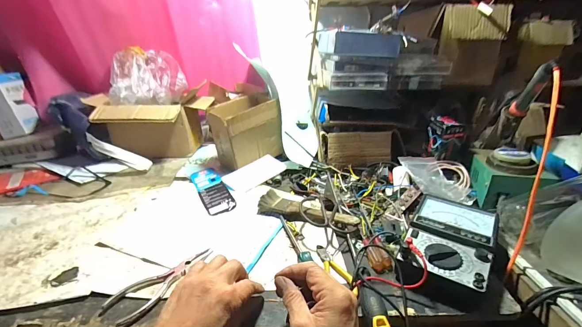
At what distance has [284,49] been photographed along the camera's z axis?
0.88 meters

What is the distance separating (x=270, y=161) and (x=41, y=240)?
45.5 centimetres

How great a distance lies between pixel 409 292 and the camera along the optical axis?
1.306 feet

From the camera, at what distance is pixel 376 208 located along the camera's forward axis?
21.36 inches

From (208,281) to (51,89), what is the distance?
82.8 centimetres

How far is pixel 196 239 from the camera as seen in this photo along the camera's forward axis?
1.660 ft

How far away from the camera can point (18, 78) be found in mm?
799

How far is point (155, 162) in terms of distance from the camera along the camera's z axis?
75.6cm

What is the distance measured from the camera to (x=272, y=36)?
2.850 ft

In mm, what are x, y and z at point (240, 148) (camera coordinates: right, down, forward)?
(-113, -34, 669)

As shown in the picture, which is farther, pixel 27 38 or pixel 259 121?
pixel 27 38

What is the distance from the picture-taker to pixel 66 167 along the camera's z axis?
75.0cm

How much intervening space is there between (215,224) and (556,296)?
500 millimetres

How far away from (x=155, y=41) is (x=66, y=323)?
0.69 meters

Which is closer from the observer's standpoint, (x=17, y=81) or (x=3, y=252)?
(x=3, y=252)

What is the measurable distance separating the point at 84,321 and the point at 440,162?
0.64 meters

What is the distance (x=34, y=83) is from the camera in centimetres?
81.5

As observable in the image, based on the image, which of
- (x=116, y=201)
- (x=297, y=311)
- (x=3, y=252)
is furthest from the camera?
(x=116, y=201)

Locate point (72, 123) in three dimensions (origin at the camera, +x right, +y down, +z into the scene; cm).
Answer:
(-53.7, -9.8, 73.1)

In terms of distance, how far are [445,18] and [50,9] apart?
0.87 m

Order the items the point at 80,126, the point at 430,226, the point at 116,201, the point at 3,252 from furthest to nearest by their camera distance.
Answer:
the point at 80,126 → the point at 116,201 → the point at 3,252 → the point at 430,226

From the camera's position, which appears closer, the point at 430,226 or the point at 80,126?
the point at 430,226

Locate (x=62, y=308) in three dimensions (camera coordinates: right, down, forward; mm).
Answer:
(-305, 194, 397)
